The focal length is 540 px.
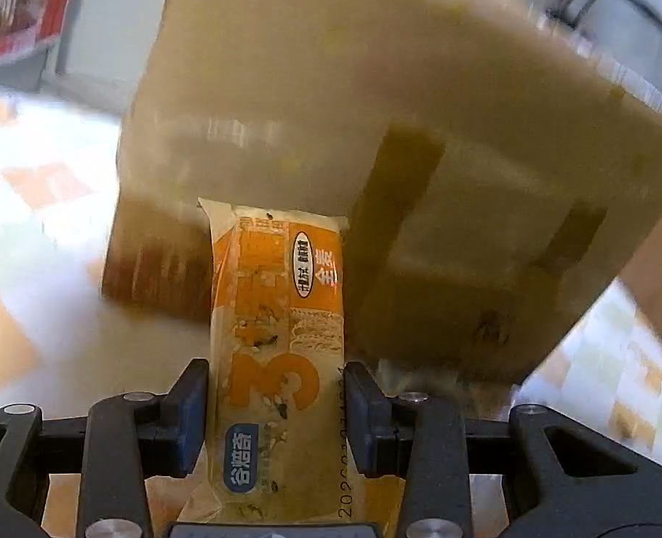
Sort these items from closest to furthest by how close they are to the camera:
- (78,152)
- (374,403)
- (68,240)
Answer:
1. (374,403)
2. (68,240)
3. (78,152)

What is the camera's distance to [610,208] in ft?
0.89

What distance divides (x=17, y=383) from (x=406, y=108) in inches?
8.56

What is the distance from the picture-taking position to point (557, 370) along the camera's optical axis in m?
0.41

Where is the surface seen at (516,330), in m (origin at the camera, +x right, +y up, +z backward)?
(0.115, -0.039, -0.324)

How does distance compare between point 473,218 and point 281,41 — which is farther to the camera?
point 473,218

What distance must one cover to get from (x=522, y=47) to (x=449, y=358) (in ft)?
0.64

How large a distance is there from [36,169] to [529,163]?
317 millimetres

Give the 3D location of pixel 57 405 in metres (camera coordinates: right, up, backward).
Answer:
(-0.126, -0.065, -0.226)

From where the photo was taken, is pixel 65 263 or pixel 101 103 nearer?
pixel 65 263

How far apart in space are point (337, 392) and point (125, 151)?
15.9 centimetres

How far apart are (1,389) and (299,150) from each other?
177 millimetres

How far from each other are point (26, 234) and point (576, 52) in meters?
0.31

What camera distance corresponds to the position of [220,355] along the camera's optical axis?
133 millimetres

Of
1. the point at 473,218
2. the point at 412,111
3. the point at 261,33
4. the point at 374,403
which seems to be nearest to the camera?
the point at 374,403

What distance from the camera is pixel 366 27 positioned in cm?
19.8

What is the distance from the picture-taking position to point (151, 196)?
0.787ft

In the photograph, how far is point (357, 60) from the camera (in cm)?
20.7

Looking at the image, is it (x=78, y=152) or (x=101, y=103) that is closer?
(x=78, y=152)

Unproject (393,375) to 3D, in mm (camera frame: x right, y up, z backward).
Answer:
(37, -63, -319)

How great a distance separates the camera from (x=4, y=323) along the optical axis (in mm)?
242

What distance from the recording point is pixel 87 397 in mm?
237

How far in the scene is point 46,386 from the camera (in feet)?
0.75
